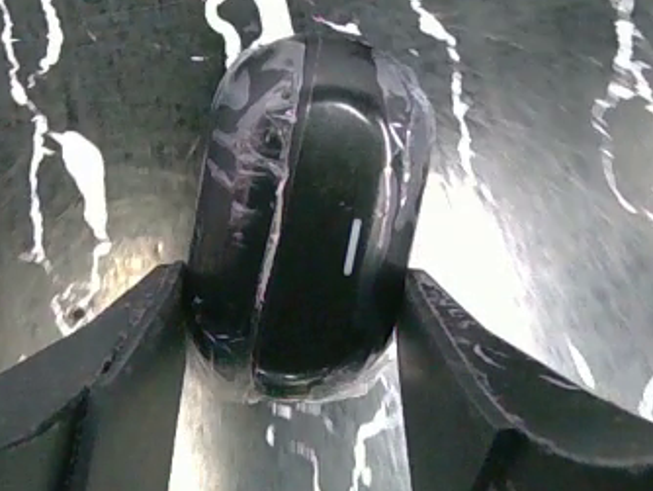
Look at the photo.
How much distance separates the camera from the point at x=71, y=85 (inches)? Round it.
7 inches
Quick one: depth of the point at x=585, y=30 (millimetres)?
187 millimetres
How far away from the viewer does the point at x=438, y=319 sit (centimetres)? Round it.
12 centimetres
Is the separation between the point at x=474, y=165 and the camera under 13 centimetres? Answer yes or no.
no
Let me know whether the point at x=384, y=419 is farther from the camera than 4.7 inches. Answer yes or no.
yes
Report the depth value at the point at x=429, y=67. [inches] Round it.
7 inches
